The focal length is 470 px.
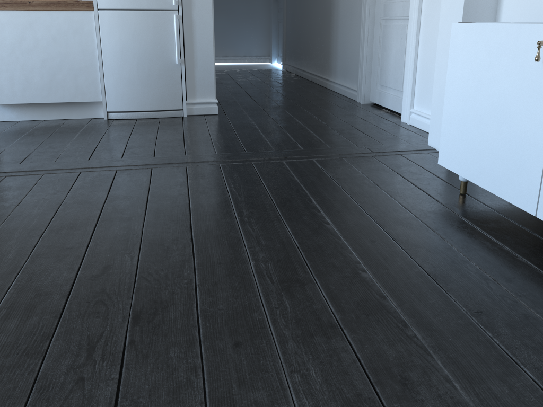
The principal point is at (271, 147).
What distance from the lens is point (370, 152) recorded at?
2698 millimetres

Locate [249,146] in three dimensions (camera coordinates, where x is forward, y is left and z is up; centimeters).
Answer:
(285, 13, 1)

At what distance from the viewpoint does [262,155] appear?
2.63 metres

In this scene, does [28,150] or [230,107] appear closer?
[28,150]

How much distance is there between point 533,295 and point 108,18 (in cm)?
315

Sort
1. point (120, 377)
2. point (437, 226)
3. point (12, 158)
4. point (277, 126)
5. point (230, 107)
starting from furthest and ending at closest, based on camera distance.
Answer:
point (230, 107) > point (277, 126) > point (12, 158) > point (437, 226) > point (120, 377)

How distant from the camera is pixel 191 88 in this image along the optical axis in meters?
3.74

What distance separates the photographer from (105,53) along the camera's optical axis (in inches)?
137

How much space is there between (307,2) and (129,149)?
3.97m

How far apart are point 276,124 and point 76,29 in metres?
1.61

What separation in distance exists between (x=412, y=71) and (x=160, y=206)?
7.23 feet

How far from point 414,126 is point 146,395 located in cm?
283

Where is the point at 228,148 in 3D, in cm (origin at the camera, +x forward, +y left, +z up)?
(280, 26, 0)

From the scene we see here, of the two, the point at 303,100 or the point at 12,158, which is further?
the point at 303,100

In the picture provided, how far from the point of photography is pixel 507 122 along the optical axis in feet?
5.37

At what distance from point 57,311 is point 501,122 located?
154cm

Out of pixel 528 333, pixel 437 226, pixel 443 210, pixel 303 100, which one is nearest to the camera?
pixel 528 333

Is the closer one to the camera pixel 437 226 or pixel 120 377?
pixel 120 377

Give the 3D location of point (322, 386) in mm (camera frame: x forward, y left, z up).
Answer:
(973, -106, -498)

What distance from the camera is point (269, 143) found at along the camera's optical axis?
290 centimetres

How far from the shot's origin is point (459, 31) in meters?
1.89

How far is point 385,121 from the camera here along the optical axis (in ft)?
11.7

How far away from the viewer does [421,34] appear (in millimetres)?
3266
